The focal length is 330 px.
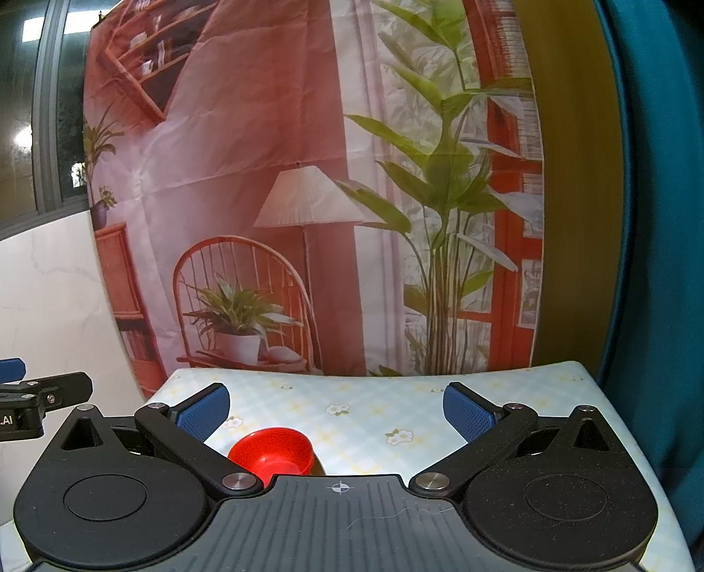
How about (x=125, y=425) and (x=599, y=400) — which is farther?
(x=599, y=400)

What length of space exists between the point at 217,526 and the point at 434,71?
707 mm

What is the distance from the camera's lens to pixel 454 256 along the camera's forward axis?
62.7cm

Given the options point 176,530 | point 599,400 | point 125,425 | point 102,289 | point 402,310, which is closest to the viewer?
point 176,530

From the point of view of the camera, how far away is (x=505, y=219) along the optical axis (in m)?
0.57

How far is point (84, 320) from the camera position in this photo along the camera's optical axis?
2.993 ft

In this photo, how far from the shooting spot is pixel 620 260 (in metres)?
0.52

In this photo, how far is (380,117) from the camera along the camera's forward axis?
56.1 centimetres

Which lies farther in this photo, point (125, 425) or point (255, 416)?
point (255, 416)

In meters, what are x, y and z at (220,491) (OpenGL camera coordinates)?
(-0.024, -0.036, -0.054)

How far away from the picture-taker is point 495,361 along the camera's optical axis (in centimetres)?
67.6

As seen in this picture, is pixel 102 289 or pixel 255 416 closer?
pixel 255 416

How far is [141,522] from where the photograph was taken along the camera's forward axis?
40 mm

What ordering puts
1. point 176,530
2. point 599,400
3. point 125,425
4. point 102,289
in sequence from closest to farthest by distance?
point 176,530 < point 125,425 < point 599,400 < point 102,289

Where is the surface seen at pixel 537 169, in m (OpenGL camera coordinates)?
(0.387, 0.274, -0.522)

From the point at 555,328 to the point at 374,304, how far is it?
1.381ft

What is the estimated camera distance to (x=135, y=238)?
2.635ft

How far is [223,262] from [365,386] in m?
0.44

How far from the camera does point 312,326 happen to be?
30.17 inches

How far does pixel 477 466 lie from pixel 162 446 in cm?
7.3

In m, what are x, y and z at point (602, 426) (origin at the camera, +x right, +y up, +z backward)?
(0.073, -0.033, -0.065)

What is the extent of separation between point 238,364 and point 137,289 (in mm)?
404

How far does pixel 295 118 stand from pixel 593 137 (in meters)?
0.63
